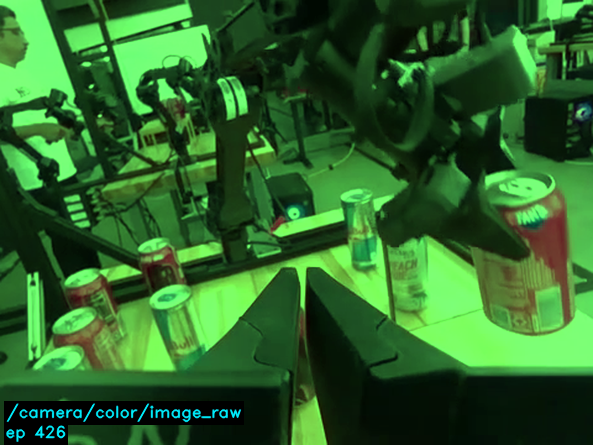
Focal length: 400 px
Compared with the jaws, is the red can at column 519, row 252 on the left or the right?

right

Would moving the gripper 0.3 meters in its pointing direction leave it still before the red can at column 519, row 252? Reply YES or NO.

NO

